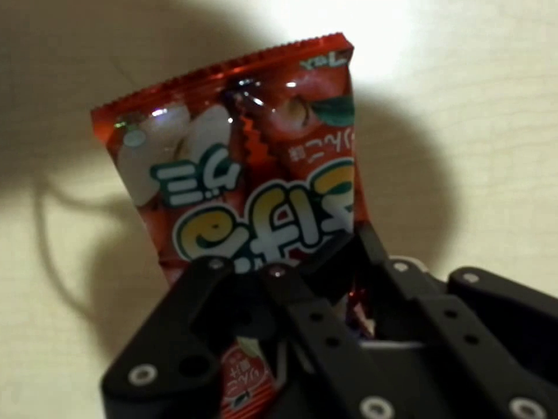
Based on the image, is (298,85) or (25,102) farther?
(25,102)

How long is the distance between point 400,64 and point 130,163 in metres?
0.158

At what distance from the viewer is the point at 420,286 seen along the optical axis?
11.8 centimetres

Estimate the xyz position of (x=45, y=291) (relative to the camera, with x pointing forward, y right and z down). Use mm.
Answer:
(266, -147, 51)

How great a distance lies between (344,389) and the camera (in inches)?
2.91

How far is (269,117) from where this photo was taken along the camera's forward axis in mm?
134

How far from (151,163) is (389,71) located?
0.150 m

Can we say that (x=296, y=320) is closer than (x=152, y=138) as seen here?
Yes

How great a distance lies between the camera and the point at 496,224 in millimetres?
246

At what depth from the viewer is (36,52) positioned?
0.760 ft

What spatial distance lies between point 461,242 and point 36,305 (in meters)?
0.264

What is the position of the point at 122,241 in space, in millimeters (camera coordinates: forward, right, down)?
(257, -95, 20)

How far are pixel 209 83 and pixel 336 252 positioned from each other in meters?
0.068

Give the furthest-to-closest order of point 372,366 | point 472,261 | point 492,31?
point 472,261 > point 492,31 > point 372,366

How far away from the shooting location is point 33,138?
0.797 feet

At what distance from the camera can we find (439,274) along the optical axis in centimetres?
25.4

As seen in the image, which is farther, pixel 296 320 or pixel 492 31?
pixel 492 31

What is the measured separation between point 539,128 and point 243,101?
0.598 feet

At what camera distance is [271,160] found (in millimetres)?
139

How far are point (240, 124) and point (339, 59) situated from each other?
3.7 centimetres

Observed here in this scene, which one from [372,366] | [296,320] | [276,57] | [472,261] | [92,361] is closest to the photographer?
[372,366]

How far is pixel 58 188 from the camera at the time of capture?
9.83 inches

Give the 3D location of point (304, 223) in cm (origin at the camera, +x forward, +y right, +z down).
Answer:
(14.9, 0.9, 0.5)
